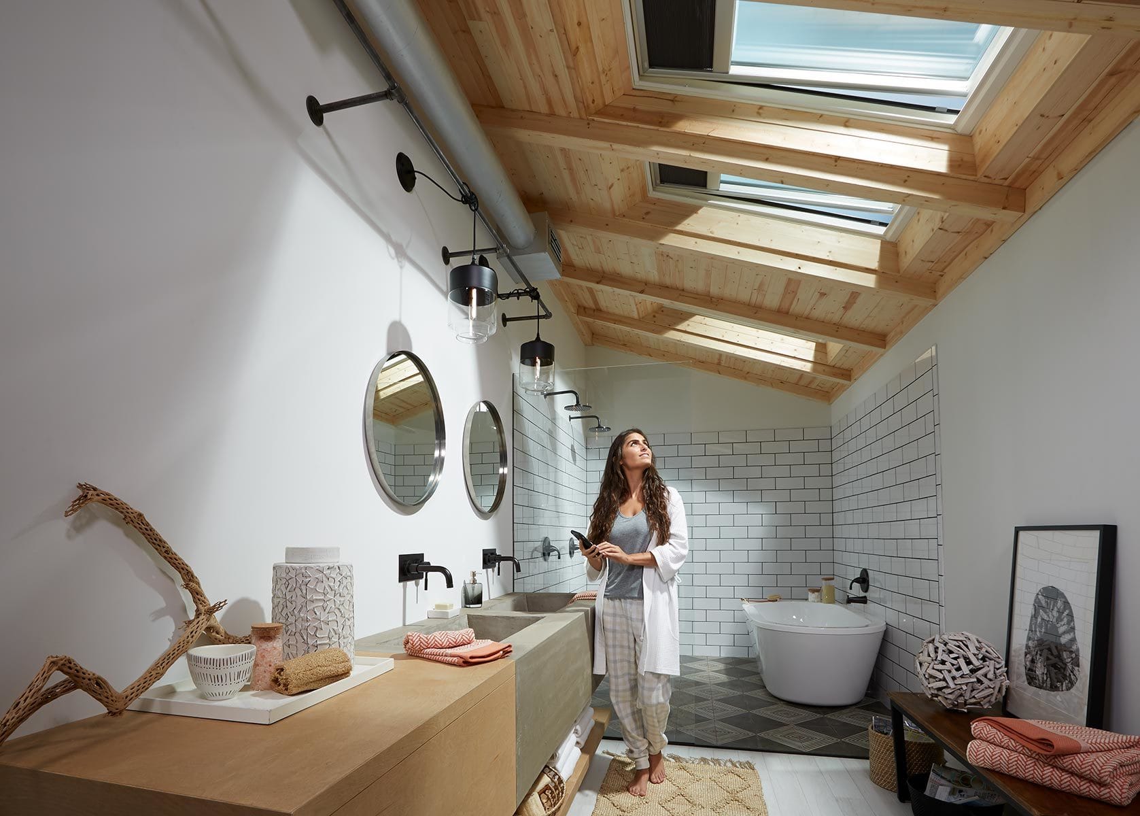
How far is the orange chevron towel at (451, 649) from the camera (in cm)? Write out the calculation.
Opposite edges: (405, 652), (511, 644)
Physical span ≈ 29.2 cm
Apparent span = √((511 - 405)² + (652 - 644)²) = 106 px
Focal length ≈ 700 px
Distance from the camera = focal length · physical span / apparent span = 700 · 29.2 / 106 = 192.8 cm
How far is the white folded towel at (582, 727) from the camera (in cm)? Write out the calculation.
Opposite edges: (592, 707), (576, 743)
Physical span ≈ 19.3 cm
Apparent span = √((592 - 576)² + (743 - 707)²) = 39 px
Distance from the camera = focal length · physical span / apparent span = 700 · 19.3 / 39 = 346.4 cm
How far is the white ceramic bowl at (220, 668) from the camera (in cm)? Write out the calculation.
Opposite edges: (185, 658), (254, 658)
Physical span ≈ 13.2 cm
Apparent span = 254 - 185 = 69 px
Distance from the camera = focal length · physical span / apparent span = 700 · 13.2 / 69 = 133.9 cm
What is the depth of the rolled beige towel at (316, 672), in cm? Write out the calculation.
Opposite edges: (271, 683), (351, 660)
Physical span ≈ 17.0 cm
Apparent span = √((351 - 271)² + (683 - 660)²) = 83 px
Distance from the camera = focal length · physical span / apparent span = 700 · 17.0 / 83 = 143.4 cm
